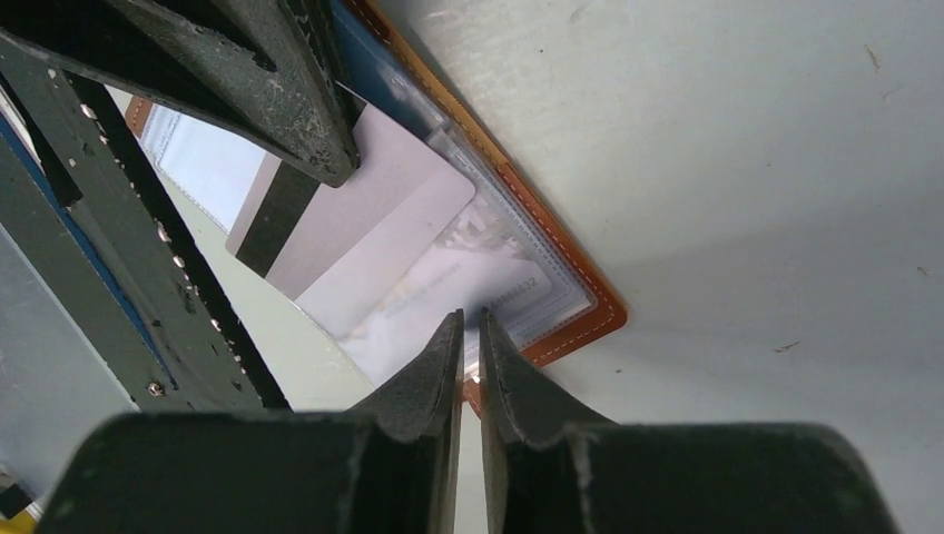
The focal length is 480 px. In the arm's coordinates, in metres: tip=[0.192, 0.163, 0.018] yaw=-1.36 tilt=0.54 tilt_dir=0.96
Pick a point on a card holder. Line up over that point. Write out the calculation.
Card holder: at (391, 78)
Going straight down, the gripper lands at: (482, 305)
Error right in the picture ≈ -0.022 m
Error up in the picture ≈ 0.070 m
Picture right, in the arm's axes = (cos(yaw), sin(yaw)) = (cos(-1.36), sin(-1.36)) = (0.209, -0.978)
Picture up, in the arm's axes = (-sin(yaw), cos(yaw)) = (0.978, 0.209)
Move = error right * picture right + error up * picture up = -0.022 * (0.209, -0.978) + 0.070 * (0.978, 0.209) = (0.064, 0.036) m
Target = tip + move = (0.192, 0.163) + (0.064, 0.036) = (0.256, 0.199) m
Distance to move = sqrt(0.064^2 + 0.036^2) = 0.073 m
Lined up before the move (within 0.02 m)? 0.073 >= 0.02, so no
